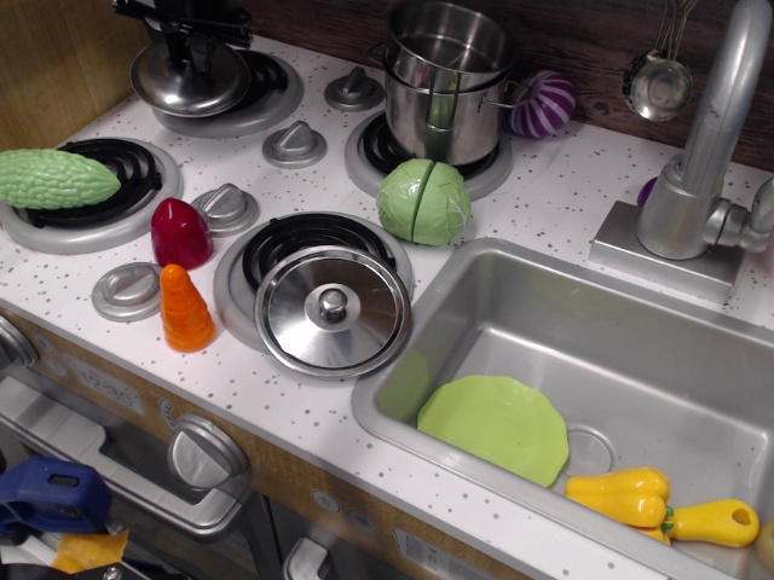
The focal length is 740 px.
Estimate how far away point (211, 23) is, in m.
0.517
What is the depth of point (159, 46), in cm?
55.1
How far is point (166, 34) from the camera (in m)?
0.541
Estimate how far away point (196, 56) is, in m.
0.550
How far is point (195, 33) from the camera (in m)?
0.532
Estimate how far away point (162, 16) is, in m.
0.533
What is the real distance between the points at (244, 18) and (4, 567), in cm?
39.0
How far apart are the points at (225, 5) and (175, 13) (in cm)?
3.5
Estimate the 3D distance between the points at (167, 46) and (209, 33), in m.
0.043
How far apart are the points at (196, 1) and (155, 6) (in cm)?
3.0
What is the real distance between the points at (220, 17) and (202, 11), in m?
0.013
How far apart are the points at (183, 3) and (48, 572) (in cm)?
38.1
